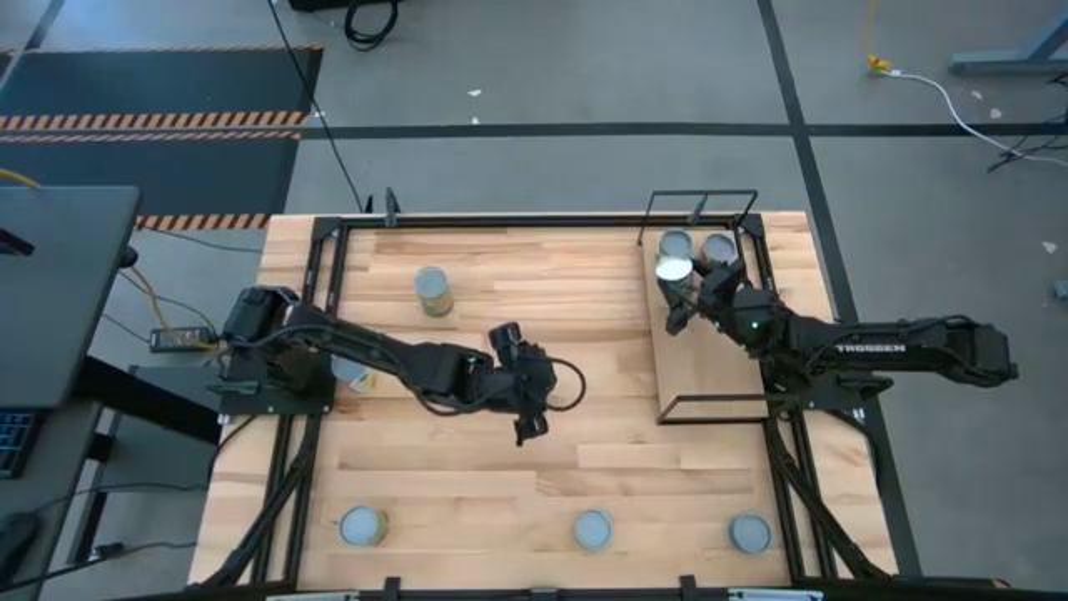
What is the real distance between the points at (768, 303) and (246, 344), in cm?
73.8
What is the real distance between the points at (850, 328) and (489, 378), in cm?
56.4
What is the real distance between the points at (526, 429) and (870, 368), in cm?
56.4
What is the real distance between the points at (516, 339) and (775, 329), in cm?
41.5
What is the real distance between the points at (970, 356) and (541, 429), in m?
0.63
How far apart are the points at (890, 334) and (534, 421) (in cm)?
54.3
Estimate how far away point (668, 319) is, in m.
0.92
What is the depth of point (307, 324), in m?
0.65
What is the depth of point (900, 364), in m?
0.82
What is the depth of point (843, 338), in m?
0.82
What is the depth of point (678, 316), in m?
0.92
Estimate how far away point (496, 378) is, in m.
0.70
